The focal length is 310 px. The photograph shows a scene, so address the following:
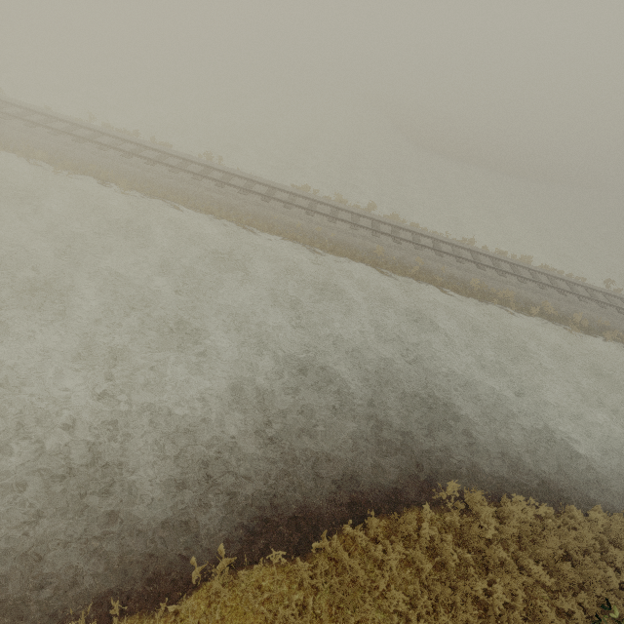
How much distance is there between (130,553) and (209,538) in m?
1.67

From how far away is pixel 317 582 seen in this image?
24.0 feet

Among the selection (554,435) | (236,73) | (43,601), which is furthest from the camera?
(236,73)

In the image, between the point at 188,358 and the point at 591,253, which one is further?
the point at 591,253

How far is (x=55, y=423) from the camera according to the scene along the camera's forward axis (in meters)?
8.48

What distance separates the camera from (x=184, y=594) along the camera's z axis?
21.8 feet

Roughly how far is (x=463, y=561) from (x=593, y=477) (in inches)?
278

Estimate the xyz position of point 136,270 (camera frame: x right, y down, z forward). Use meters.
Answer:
(-7.58, -1.78, 13.43)

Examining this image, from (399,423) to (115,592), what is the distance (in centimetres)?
872

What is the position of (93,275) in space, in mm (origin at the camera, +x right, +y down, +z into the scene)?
(-8879, -1483, 12656)

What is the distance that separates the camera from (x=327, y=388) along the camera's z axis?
11.4m

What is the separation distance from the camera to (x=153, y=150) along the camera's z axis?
19812 mm

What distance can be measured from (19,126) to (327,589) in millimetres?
26423

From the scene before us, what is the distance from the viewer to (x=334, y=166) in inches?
1158

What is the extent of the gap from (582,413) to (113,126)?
113 ft

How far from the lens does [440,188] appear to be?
3278 centimetres

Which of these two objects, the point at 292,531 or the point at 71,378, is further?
the point at 71,378

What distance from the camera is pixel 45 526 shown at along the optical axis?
695cm

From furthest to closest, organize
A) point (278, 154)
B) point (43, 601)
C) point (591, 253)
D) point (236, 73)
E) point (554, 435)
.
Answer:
point (236, 73) → point (591, 253) → point (278, 154) → point (554, 435) → point (43, 601)

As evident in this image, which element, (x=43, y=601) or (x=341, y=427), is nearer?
(x=43, y=601)

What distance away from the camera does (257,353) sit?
38.8 feet
